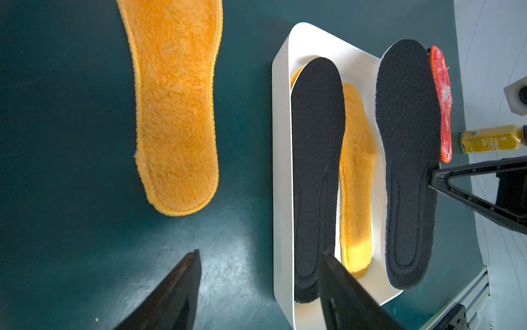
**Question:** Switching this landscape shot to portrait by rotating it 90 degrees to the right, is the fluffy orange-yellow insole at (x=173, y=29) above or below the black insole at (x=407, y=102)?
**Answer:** Above

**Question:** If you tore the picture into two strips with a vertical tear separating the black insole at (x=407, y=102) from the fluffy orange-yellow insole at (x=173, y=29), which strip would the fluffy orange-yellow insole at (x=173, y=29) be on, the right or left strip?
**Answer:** Left

